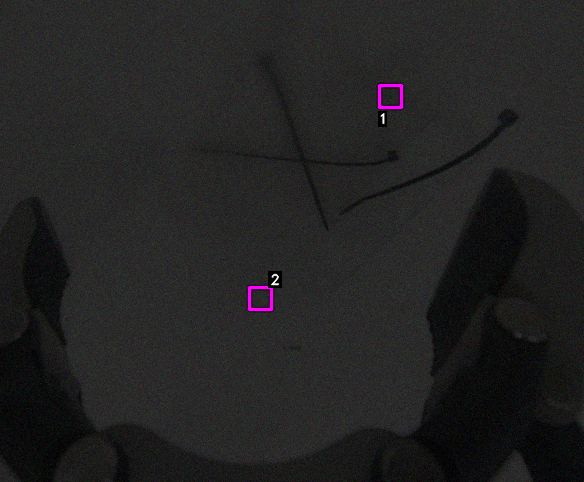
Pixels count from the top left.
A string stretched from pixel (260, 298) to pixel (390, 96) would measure 14.2 cm.
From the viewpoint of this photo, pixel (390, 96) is 18.6 cm away.
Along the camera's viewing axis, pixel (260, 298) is 26.8 cm out.
